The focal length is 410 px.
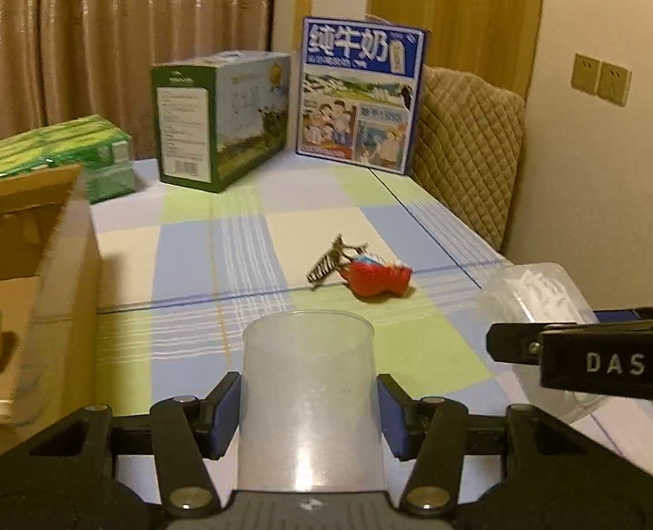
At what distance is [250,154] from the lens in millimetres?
686

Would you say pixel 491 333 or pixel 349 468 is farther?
pixel 491 333

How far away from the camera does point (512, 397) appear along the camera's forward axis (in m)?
0.33

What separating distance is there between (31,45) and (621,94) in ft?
5.95

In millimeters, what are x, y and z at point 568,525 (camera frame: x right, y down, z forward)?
(38, 39, 45)

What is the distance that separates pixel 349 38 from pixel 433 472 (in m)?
0.73

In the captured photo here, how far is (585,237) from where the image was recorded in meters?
0.86

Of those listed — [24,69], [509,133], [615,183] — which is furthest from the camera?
[24,69]

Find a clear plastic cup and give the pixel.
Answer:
[309,405]

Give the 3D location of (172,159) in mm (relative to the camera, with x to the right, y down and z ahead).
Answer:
(-248, -174, 612)

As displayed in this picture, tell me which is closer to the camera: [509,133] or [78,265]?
[78,265]

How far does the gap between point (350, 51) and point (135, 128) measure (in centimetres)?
111.7

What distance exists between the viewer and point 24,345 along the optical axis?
0.15 meters

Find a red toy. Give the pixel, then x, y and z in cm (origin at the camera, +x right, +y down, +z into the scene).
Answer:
(378, 278), at (5.3, 1.4, 41.5)

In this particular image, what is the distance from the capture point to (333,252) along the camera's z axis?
47.0 centimetres

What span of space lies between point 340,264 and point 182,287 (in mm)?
183

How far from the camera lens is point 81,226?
13.27 inches

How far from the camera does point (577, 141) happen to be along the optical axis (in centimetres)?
83.3

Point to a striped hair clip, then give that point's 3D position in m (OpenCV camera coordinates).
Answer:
(329, 264), at (0.004, -0.001, 0.465)

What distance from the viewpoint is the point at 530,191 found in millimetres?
1015

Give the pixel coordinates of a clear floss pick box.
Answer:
(536, 291)
